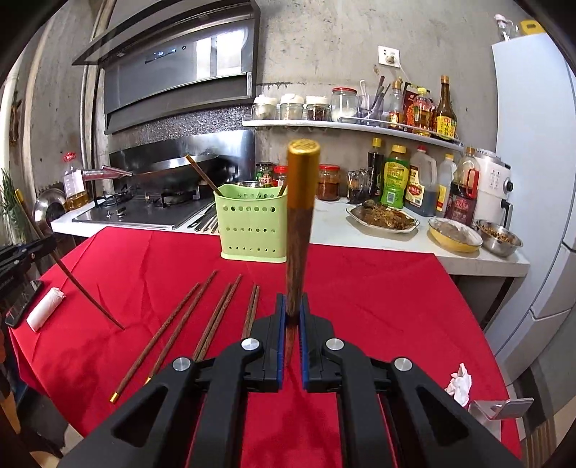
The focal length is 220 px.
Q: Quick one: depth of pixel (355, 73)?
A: about 24.6 inches
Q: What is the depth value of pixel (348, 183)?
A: about 30.7 inches
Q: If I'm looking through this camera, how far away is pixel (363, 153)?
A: about 30.5 inches
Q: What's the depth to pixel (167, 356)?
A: about 8.9 inches
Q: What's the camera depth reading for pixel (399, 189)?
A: about 29.4 inches
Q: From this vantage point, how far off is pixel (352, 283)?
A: about 14.7 inches
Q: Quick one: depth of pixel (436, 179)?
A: about 26.1 inches
